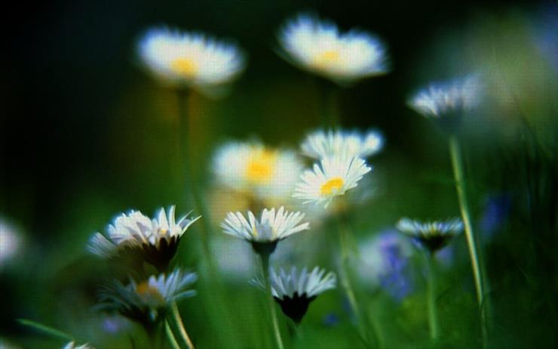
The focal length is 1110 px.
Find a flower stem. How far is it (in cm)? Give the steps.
Position in the image: (469, 230)
Endpoints: (452, 135), (485, 345)
Size in pixels = sqrt((485 - 452)^2 + (345 - 135)^2) = 213 px
Real size: about 5.3 cm
Depth = focal length * real size / size in pixels = 1110 * 5.3 / 213 = 27.6 cm
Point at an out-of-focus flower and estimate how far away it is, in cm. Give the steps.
Position in the image: (142, 237)
Endpoints: (87, 245), (199, 217)
Size in pixels = sqrt((199 - 87)^2 + (245 - 217)^2) = 115 px
Real size: about 2.6 cm
Depth = focal length * real size / size in pixels = 1110 * 2.6 / 115 = 25.1 cm
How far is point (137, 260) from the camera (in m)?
0.25
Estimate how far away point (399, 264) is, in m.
0.33
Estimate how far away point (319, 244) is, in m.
0.40
